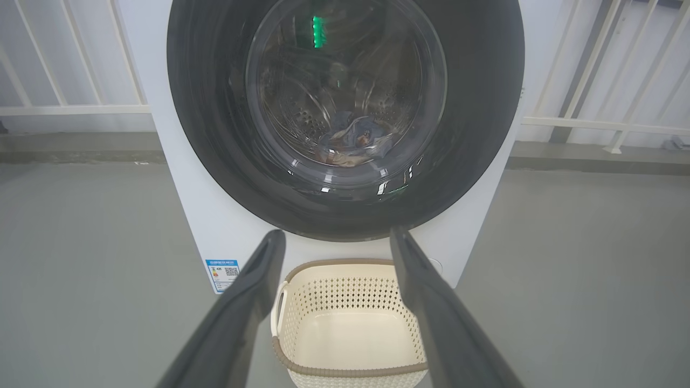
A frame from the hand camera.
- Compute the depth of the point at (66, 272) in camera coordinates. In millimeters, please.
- 646 mm
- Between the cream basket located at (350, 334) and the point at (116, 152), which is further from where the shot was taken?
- the point at (116, 152)
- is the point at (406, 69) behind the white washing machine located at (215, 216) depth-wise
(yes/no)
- no
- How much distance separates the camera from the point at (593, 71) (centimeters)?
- 123.8 cm
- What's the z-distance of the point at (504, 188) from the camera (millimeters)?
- 1128 mm
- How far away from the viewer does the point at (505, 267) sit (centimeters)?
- 72.0 cm
